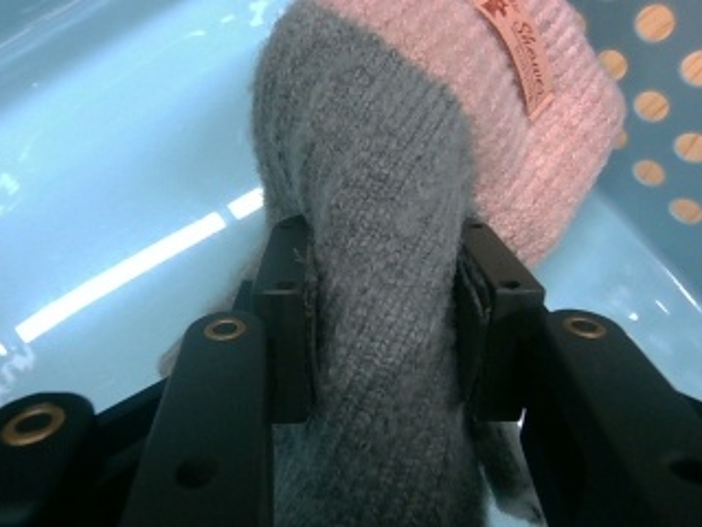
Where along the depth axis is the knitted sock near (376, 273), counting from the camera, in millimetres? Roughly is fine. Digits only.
83
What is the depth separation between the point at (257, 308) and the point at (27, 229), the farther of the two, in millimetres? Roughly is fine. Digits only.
62
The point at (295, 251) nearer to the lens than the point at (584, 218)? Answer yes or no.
Yes.
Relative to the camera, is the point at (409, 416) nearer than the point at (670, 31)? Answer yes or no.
Yes.
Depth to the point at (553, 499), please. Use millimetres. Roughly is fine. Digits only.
66
